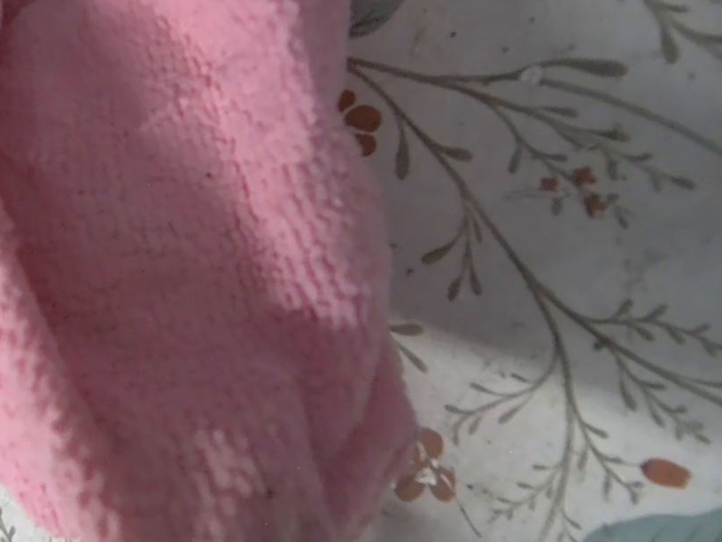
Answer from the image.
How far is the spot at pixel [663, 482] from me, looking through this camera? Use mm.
152 millimetres
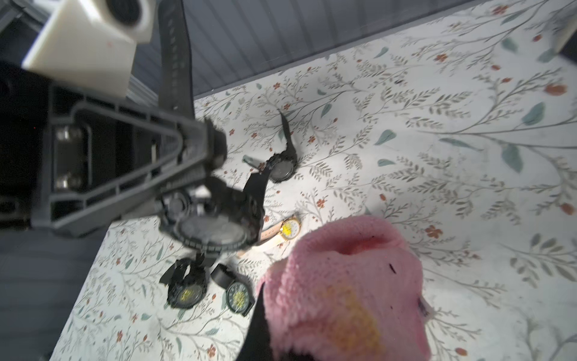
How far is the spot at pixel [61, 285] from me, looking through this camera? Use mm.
546 millimetres
